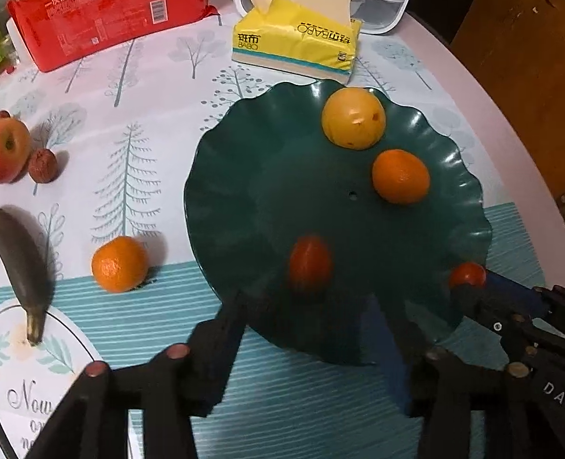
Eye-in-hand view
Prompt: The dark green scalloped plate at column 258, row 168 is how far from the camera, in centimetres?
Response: The camera is 22.5 cm from the dark green scalloped plate at column 258, row 168.

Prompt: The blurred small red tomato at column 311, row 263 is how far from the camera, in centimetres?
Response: The camera is 16.1 cm from the blurred small red tomato at column 311, row 263.

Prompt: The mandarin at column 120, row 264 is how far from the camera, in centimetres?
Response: The camera is 15.6 cm from the mandarin at column 120, row 264.

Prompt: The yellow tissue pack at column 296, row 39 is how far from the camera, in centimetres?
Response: The camera is 25.2 cm from the yellow tissue pack at column 296, row 39.

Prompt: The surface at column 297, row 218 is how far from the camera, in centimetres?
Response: The camera is 21.0 cm from the surface at column 297, row 218.

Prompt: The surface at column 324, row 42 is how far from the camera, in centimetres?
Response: The camera is 24.9 cm from the surface at column 324, row 42.

